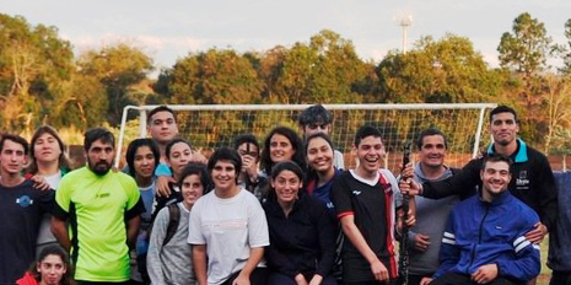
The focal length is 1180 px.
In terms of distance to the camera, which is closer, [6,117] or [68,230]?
[68,230]

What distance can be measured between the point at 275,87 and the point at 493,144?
33.7m

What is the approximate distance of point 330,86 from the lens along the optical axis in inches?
1571

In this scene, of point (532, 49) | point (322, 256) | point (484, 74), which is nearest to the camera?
point (322, 256)

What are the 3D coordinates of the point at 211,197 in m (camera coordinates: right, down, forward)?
(-0.46, 0.34, 7.45)

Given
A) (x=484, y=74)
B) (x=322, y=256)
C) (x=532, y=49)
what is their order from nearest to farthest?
(x=322, y=256) < (x=484, y=74) < (x=532, y=49)

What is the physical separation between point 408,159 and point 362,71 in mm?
34371

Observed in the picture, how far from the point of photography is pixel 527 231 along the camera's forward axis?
7196 mm

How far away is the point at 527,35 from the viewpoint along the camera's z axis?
153 feet

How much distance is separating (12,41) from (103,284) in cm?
4396

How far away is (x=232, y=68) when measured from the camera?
134 ft

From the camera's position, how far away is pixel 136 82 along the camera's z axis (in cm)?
5584

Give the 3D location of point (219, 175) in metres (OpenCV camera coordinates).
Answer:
(-0.41, 0.20, 7.38)

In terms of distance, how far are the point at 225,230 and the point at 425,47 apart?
3423 cm

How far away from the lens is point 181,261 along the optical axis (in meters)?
7.56

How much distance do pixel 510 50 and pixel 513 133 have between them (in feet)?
129

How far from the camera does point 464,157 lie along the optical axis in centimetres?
2002

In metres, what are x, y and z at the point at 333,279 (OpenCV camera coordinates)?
(0.30, 0.86, 7.37)

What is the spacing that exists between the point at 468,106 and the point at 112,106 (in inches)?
1455

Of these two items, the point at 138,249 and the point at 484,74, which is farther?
the point at 484,74

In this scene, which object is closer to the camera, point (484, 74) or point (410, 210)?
point (410, 210)

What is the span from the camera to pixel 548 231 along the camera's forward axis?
24.9ft

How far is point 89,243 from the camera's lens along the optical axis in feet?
25.0
